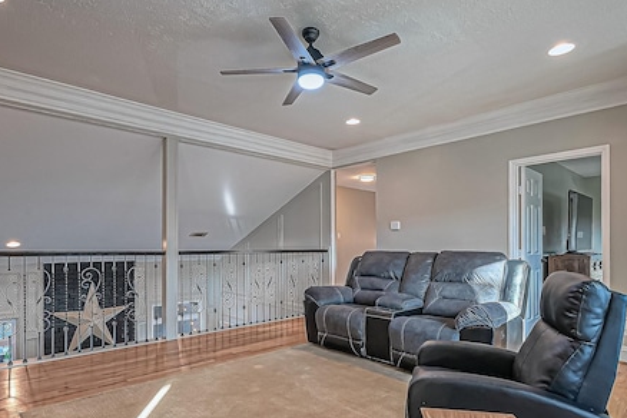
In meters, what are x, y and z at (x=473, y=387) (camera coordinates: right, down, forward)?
(0.65, 0.74, 1.62)

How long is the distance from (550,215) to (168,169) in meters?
5.81

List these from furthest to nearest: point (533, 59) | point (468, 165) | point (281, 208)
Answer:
point (281, 208) → point (468, 165) → point (533, 59)

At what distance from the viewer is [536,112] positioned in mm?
4570

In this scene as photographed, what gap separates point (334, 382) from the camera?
3.09m

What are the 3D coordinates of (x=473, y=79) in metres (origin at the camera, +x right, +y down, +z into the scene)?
(1.45, -1.16, 3.86)

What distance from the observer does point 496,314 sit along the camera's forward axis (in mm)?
3279

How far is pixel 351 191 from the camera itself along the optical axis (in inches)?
337

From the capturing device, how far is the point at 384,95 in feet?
13.7

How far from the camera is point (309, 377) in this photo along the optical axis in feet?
10.6

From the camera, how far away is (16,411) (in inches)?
96.8

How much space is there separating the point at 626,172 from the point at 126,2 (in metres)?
4.44

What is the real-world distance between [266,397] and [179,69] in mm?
2745

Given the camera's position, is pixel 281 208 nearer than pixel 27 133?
No

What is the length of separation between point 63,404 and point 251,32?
2904mm

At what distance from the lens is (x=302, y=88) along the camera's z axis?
305cm

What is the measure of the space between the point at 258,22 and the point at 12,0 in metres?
1.49

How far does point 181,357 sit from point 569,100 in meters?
4.67

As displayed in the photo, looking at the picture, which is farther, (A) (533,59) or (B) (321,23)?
(A) (533,59)

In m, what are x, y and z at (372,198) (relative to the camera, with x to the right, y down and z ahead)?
(1.30, -0.20, 9.08)

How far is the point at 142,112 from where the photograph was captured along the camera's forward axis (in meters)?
4.35

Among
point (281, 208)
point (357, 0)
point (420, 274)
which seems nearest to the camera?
point (357, 0)
